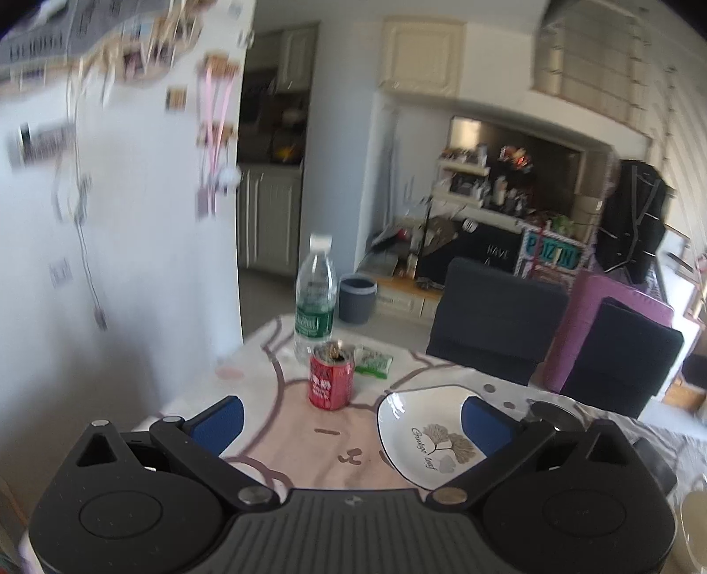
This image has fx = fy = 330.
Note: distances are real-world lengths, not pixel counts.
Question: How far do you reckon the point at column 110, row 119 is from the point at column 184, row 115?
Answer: 0.240 m

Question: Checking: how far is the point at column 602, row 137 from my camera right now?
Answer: 1.189 m

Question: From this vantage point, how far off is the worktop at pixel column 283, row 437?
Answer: 0.437 m

